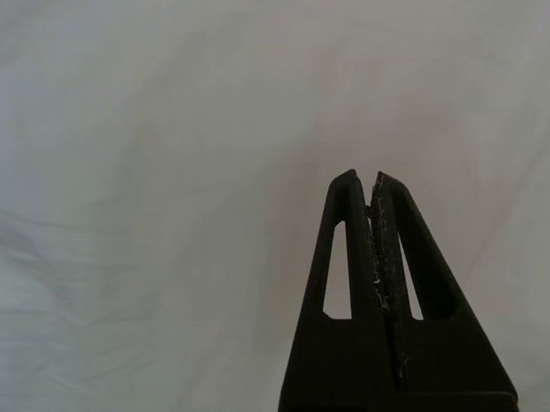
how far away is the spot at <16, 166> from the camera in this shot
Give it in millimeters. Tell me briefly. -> The z-distance from the camera to the spot at <16, 166> is 251 mm.
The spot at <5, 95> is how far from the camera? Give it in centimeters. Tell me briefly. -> The camera is separated from the spot at <5, 95> by 23.6 cm.
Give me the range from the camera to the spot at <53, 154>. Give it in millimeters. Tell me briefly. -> The z-distance from the camera to the spot at <53, 154> is 248 mm.
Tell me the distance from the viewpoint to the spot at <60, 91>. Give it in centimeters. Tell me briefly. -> Along the camera's viewing axis, the spot at <60, 91> is 24.5 cm out.
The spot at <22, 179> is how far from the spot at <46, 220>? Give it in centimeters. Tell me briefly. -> The straight-line distance between the spot at <46, 220> and the spot at <22, 179> is 2.6 cm.
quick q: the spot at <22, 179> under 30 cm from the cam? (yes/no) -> Yes
